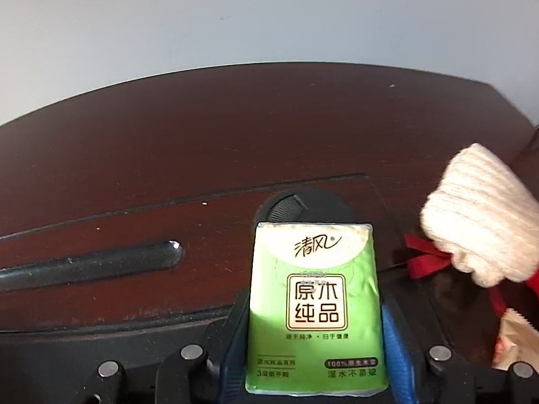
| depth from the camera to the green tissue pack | 10 centimetres |
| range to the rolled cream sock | 13 centimetres |
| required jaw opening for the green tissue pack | 5 centimetres |
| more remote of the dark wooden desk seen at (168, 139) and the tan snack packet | The dark wooden desk |
